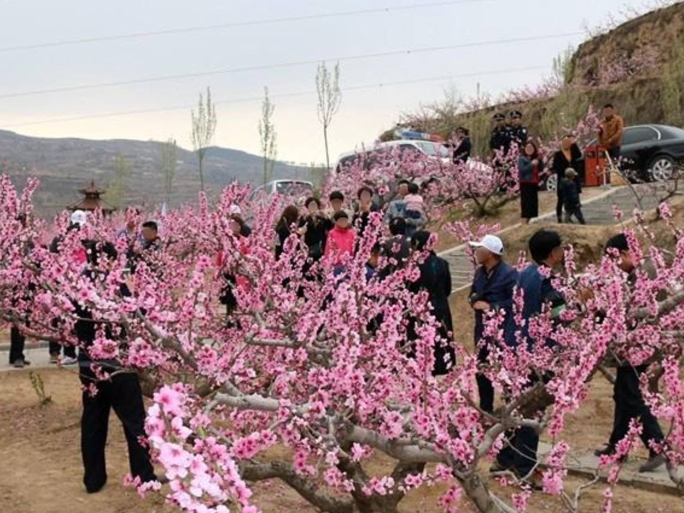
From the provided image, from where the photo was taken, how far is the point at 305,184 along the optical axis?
24257 millimetres

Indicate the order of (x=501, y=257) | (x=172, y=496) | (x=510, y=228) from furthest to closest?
(x=510, y=228) > (x=501, y=257) > (x=172, y=496)

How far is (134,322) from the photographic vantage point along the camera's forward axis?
3.65 metres

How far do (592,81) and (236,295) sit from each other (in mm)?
30767

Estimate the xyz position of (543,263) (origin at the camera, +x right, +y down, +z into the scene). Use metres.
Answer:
(1.49, 0.05, 6.52)

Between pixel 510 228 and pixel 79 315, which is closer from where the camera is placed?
pixel 79 315

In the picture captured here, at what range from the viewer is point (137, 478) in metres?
3.83

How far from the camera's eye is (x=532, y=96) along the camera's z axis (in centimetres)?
3509

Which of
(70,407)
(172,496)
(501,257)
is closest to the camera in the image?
(172,496)

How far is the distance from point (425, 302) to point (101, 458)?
294 centimetres

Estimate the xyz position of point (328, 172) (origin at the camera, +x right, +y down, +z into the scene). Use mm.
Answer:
(-466, -2851, 29313)

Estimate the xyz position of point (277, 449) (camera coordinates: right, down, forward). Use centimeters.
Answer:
(-58, 173, 782)

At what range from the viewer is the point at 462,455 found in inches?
135

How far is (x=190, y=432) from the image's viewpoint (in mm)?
2255

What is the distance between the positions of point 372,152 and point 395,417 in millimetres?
20863

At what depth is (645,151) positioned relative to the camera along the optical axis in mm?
18476

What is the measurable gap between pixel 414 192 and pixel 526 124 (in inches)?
706

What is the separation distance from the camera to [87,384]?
22.2 feet

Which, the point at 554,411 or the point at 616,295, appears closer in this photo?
the point at 554,411

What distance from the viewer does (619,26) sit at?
114 feet

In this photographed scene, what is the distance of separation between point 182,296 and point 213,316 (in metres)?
2.57

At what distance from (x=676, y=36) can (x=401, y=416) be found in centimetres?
2901
